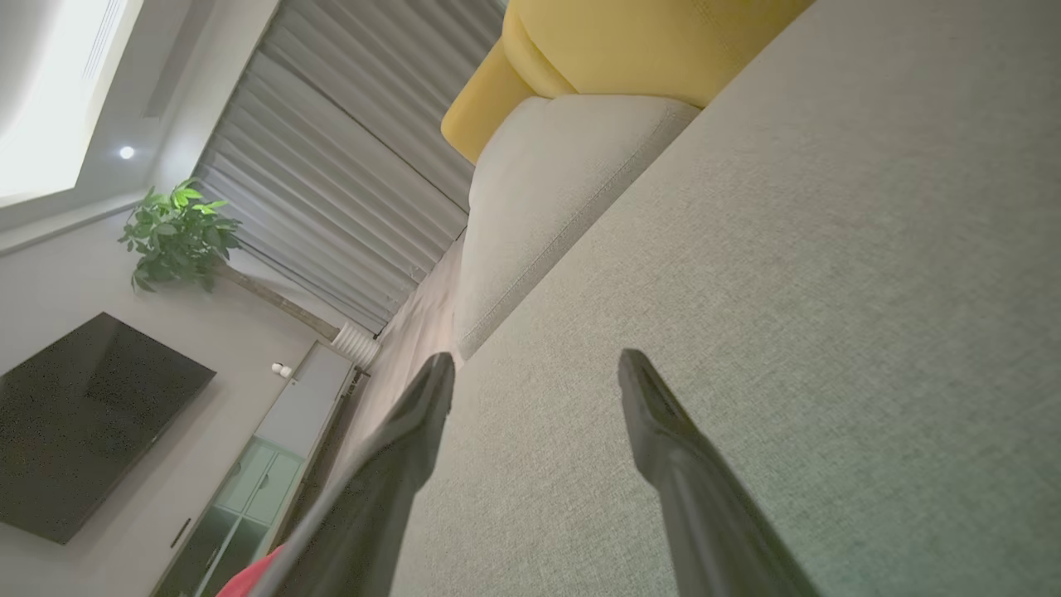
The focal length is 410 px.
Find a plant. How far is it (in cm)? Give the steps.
Pixel: (178, 236)
Edge pixels: (145, 290), (206, 200)
Apparent size = sqrt((206 - 145)^2 + (290 - 200)^2) = 109 px
Physical size: about 76.0 cm
Depth = focal length * physical size / apparent size = 410 * 76.0 / 109 = 285.9 cm
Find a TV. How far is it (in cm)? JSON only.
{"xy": [83, 424], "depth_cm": 193.8}
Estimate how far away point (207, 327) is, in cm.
291.2
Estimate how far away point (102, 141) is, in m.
2.548
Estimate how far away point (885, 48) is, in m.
0.235
